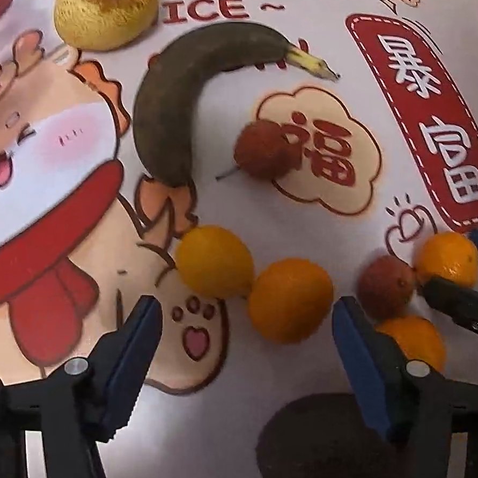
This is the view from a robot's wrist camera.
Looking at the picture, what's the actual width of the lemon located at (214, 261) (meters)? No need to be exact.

0.04 meters

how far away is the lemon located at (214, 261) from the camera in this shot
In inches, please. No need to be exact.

6 inches

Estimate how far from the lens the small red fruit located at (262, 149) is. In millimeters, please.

160 millimeters

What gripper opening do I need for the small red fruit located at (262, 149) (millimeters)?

33 millimeters

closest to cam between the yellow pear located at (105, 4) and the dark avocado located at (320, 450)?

the dark avocado

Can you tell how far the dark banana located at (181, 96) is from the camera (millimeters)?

166 millimeters

